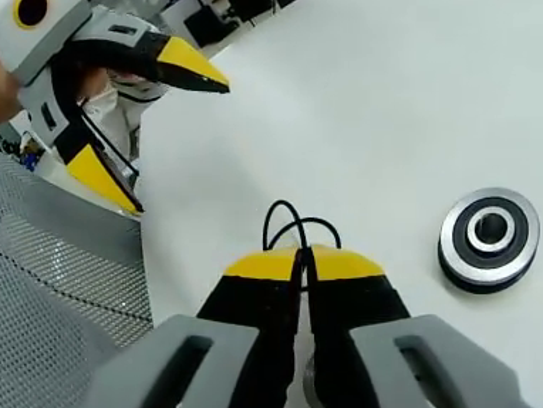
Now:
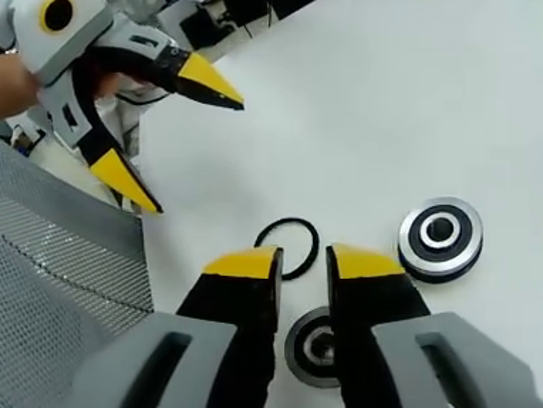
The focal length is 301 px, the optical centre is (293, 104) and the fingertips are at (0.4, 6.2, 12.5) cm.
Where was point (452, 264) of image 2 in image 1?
[506, 271]
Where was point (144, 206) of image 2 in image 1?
[123, 206]
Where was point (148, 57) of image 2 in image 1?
[127, 45]
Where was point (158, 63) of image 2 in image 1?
[137, 50]
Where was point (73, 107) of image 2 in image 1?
[51, 105]
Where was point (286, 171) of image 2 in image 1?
[296, 164]
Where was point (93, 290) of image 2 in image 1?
[89, 301]
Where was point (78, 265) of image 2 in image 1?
[75, 275]
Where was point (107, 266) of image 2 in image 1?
[103, 274]
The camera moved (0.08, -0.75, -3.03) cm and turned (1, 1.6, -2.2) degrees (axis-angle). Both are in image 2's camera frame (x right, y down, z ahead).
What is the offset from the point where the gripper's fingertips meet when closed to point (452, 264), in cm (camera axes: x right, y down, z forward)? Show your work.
Match in image 1: (506, 271)
Lens distortion: too large to triangulate
Estimated depth: about 10.5 cm
Right of the camera: about 7.0 cm
Down from the camera: about 7.1 cm
From the fingertips = (right, down, depth) - fingertips = (7.0, 7.1, 10.5) - (0.4, 6.2, 12.5) = (6.6, 0.9, -2.0) cm
Between the fingers? no
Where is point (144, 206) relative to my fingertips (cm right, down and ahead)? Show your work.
Match in image 1: (123, 206)
Lens distortion: too large to triangulate
Estimated depth: about 14.6 cm
Right of the camera: about -8.3 cm
Down from the camera: about 5.7 cm
From the fingertips = (right, down, depth) - fingertips = (-8.3, 5.7, 14.6) - (0.4, 6.2, 12.5) = (-8.7, -0.5, 2.1) cm
Between the fingers? no
